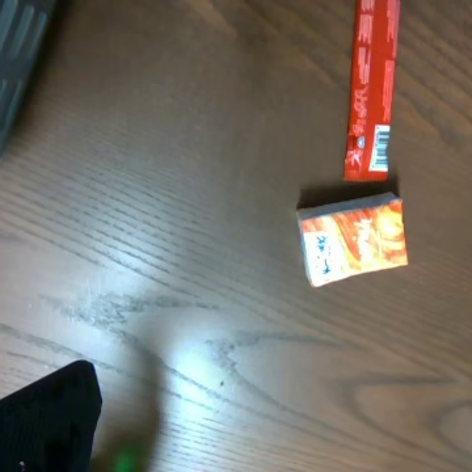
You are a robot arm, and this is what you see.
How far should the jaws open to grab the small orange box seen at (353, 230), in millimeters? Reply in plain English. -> About 71 mm across.
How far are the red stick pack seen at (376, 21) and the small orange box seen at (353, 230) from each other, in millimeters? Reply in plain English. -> Roughly 139 mm.
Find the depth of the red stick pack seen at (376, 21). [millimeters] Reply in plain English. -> Approximately 280 mm.
